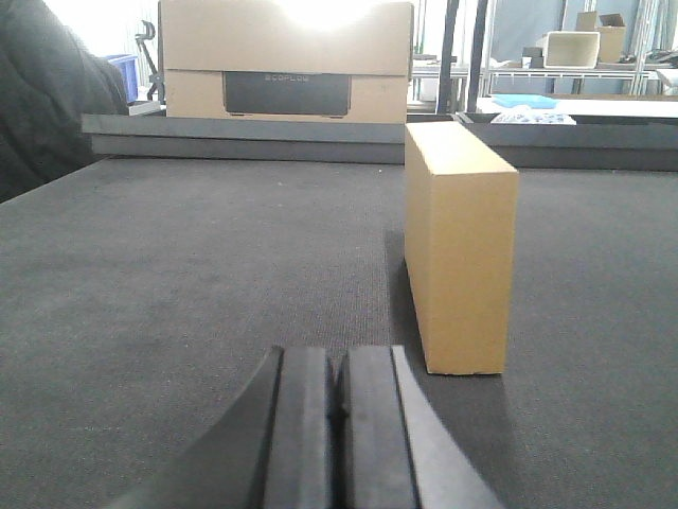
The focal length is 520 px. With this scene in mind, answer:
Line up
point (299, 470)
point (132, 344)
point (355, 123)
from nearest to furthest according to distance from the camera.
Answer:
point (299, 470)
point (132, 344)
point (355, 123)

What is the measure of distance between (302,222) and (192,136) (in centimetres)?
44.1

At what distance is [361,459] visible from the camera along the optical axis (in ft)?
0.25

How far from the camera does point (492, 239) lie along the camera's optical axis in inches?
13.82

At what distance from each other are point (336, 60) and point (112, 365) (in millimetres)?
755

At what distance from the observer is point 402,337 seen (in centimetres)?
43.0

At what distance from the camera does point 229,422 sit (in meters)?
0.09

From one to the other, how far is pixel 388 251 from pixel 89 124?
0.72 meters

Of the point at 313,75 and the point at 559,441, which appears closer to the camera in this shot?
the point at 559,441

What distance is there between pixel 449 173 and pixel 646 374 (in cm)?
21.2

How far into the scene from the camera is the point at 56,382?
0.37m

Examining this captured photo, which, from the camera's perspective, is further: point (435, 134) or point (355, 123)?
point (355, 123)

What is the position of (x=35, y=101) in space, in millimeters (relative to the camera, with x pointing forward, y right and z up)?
(1168, -648, 293)

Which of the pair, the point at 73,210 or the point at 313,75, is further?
the point at 313,75

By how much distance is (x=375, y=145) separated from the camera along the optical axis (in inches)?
40.09

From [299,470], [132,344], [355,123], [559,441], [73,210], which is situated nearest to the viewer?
[299,470]

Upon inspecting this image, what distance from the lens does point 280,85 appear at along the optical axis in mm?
1013

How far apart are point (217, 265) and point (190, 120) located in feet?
1.78

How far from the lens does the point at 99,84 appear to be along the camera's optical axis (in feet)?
4.06

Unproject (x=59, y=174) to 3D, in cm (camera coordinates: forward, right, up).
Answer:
(120.5, -61.3, 13.5)

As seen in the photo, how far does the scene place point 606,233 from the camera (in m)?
0.67

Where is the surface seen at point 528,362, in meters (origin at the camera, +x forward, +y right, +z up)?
(0.399, 0.149, -0.096)

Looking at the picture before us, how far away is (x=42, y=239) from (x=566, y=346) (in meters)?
0.58
